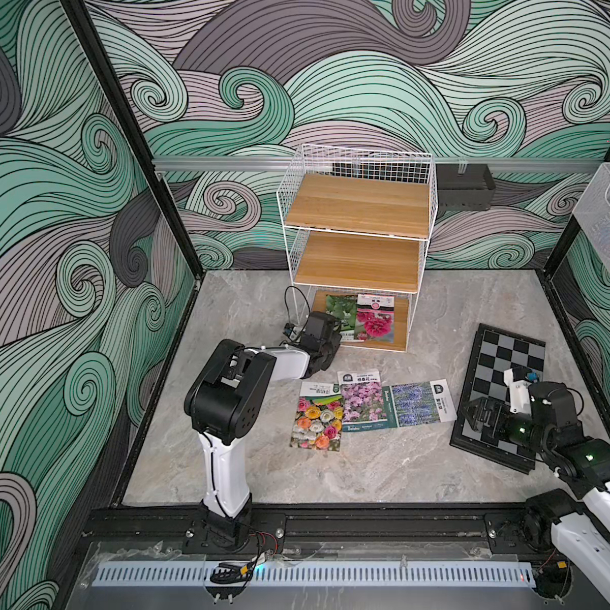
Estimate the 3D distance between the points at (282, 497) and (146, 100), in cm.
95.9
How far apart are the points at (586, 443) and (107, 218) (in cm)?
104.1
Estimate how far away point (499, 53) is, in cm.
80.3
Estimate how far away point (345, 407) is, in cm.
92.1
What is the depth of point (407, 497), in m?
0.800
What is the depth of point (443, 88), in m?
0.847
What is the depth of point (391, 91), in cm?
84.5
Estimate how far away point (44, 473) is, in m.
0.665
